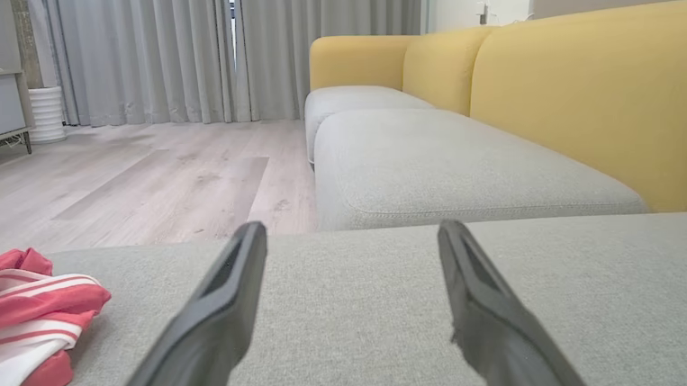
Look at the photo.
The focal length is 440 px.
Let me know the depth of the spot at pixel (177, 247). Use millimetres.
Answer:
Estimated at 502 mm.
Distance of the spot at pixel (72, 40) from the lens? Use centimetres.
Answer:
Looks like 341 cm.
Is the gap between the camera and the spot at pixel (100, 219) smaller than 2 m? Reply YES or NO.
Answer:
YES
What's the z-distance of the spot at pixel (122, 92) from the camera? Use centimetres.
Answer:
Its depth is about 356 cm.
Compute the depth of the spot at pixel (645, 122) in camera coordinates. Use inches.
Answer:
Estimated at 32 in.
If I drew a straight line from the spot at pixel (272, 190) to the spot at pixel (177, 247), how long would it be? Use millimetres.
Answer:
The distance is about 1392 mm.
